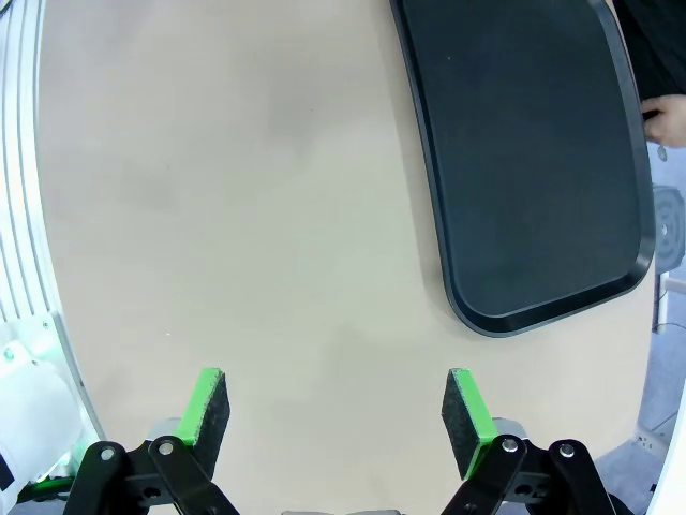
(1) Find which of the table near (x=235, y=216) and the spot at (x=626, y=417) lies farther from the camera.
Solution: The spot at (x=626, y=417).
(2) Could you estimate how far the spot at (x=208, y=255) is from the camera?
Solution: 0.280 m.
(3) Work out how far the spot at (x=232, y=240) is from the camera's viewpoint.
Solution: 0.281 m.
(4) How much distance separates the camera from the spot at (x=482, y=378)?
Solution: 0.328 m.
